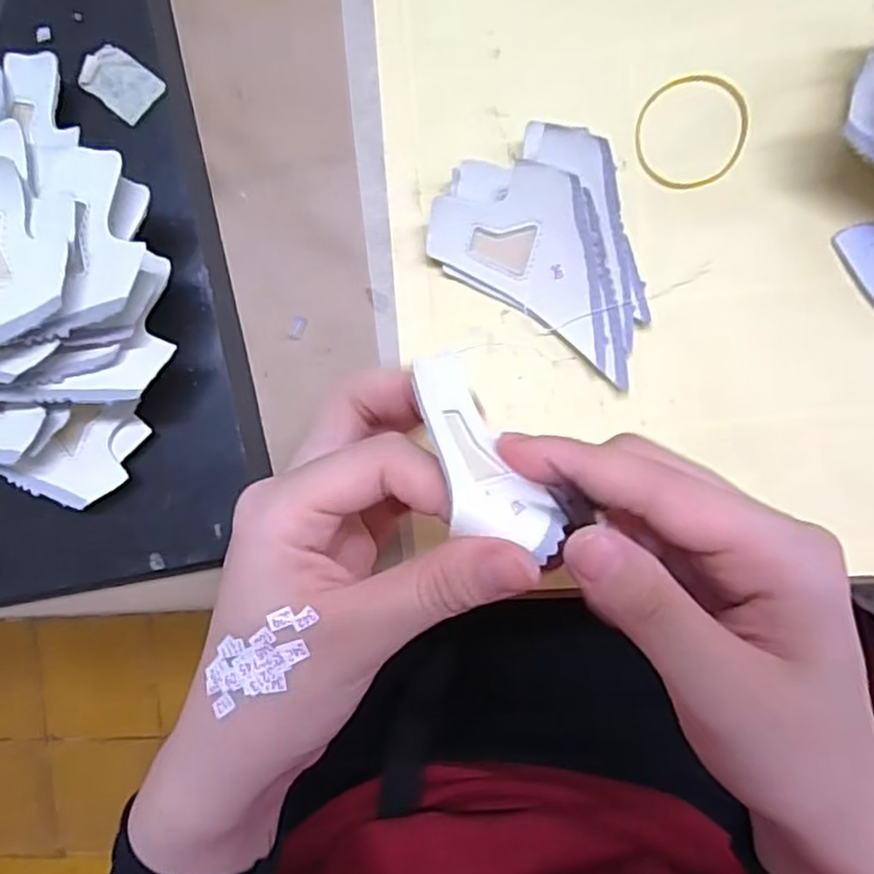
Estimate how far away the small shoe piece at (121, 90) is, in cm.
27.2
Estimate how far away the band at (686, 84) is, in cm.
26.1
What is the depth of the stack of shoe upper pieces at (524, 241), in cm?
26.3
